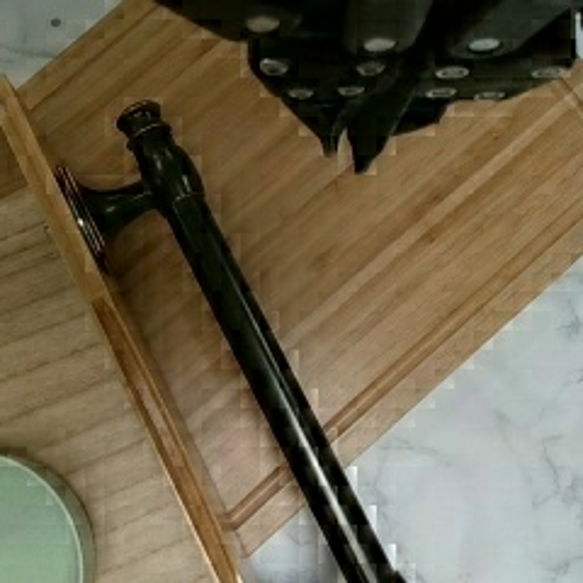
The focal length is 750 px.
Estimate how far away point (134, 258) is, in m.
0.44
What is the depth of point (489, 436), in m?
0.43
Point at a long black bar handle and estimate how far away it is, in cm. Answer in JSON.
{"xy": [171, 180], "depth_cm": 37.0}
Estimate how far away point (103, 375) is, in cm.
41.3
